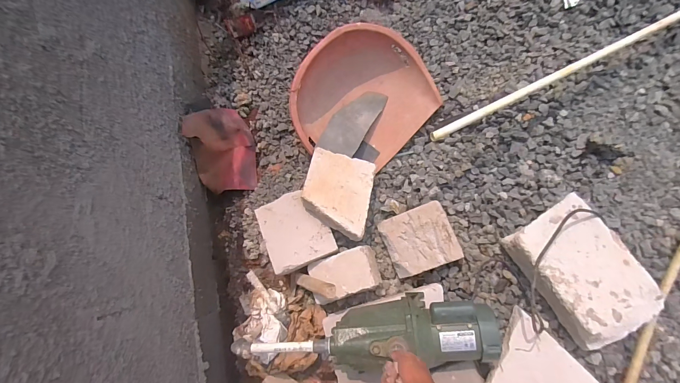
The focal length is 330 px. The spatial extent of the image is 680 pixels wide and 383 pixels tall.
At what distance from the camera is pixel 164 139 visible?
98.6 centimetres

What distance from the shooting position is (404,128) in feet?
3.409

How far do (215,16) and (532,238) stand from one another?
4.891 ft

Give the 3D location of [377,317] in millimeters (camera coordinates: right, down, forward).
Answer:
(86, 287, 757)

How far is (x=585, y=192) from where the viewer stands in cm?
85.7

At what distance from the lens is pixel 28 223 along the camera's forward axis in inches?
20.12

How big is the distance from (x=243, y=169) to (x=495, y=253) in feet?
2.659

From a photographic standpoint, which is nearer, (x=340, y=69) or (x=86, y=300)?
(x=86, y=300)

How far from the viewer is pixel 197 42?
4.576 feet

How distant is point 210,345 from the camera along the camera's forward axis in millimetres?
1005

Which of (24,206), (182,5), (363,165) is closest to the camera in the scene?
(24,206)

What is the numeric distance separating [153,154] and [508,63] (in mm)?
1041

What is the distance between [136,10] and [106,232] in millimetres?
677

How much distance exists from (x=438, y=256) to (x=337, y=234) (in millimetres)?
305

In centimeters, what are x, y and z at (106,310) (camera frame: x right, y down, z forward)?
(-44.6, 22.8, 63.3)

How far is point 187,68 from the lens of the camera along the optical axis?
1.251 meters

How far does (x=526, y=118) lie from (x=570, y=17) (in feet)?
1.026

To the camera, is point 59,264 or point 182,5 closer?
point 59,264

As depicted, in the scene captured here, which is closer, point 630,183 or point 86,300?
point 86,300

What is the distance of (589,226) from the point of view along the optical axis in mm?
761

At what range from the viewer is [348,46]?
999mm

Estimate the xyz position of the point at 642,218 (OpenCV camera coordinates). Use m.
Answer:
(0.753, 0.068, 0.825)

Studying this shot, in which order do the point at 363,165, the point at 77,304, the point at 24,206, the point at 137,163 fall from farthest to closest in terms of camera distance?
the point at 363,165
the point at 137,163
the point at 77,304
the point at 24,206
